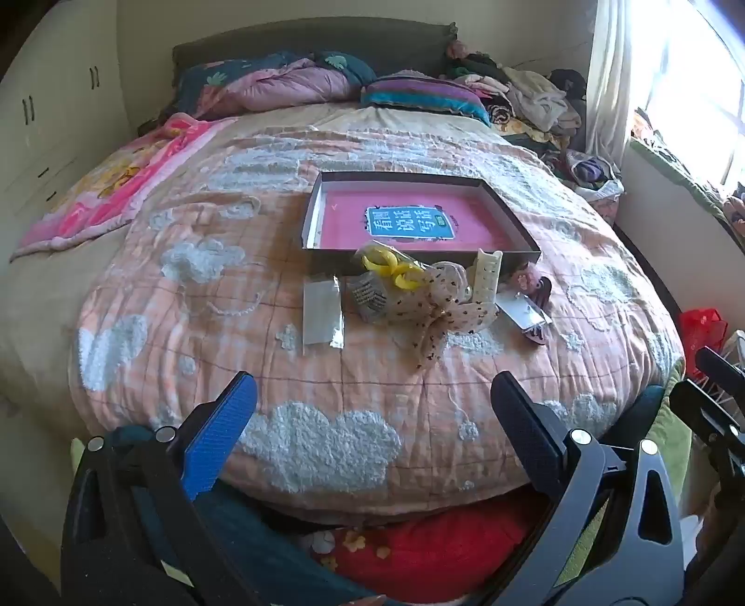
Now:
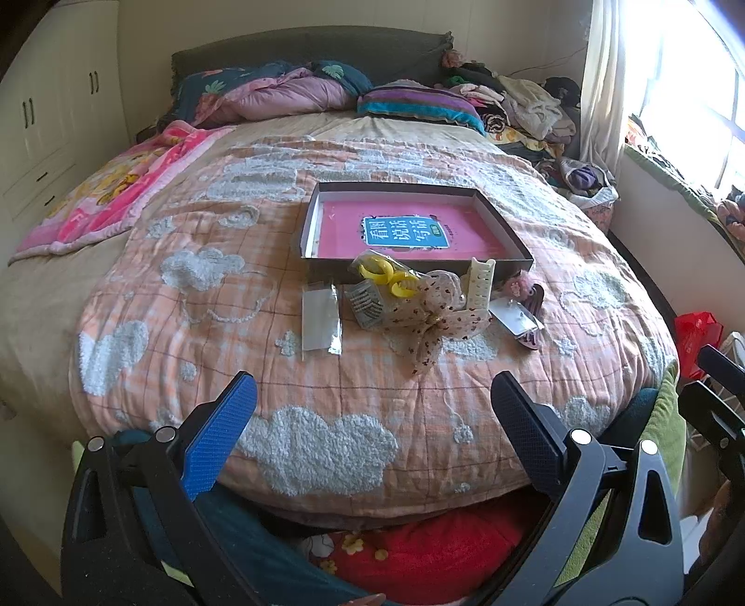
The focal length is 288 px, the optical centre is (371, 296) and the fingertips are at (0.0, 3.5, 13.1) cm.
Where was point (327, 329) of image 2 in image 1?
[329, 322]
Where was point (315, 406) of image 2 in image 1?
[316, 401]
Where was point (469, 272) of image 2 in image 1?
[475, 264]
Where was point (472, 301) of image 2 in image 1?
[478, 294]
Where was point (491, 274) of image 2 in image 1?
[498, 266]
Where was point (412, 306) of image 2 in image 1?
[417, 299]
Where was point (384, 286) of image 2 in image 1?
[388, 277]
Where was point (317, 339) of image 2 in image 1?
[319, 333]
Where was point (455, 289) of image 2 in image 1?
[461, 281]
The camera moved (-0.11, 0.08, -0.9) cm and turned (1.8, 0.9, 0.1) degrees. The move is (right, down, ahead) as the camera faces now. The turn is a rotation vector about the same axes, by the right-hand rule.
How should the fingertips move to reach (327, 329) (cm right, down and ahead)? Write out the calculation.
Same point in image 1: (329, 322)
Lens distortion: small
Without the rotation = (329, 322) rotated by (-1.8, -0.9, -0.1) degrees = (324, 331)
Shift in x = 324 - 327 = -3 px, too small to triangulate
Estimated depth ~ 28.6 cm
Right of the camera = (x - centre x) * depth / focal length = (327 - 371) * 28.6 / 288 = -4.4 cm
Down from the camera = (y - centre y) * depth / focal length = (329 - 296) * 28.6 / 288 = 3.3 cm
Offset = (right, down, depth) - fingertips = (-4.4, 3.3, 28.6) - (0.0, 3.5, 13.1) = (-4.4, -0.2, 15.5) cm
Would closing now pinch that exact spot? no
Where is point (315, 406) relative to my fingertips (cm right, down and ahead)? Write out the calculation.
Same point in image 1: (316, 401)
Lens distortion: small
Without the rotation = (316, 401) rotated by (-1.8, -0.9, -0.1) degrees = (311, 412)
Shift in y = 412 - 406 = 6 px, too small to triangulate
Estimated depth ~ 24.5 cm
Right of the camera ~ -5.1 cm
Down from the camera ~ 9.9 cm
Offset = (right, down, depth) - fingertips = (-5.1, 9.9, 24.5) - (0.0, 3.5, 13.1) = (-5.1, 6.4, 11.4) cm
Would closing now pinch that exact spot? no
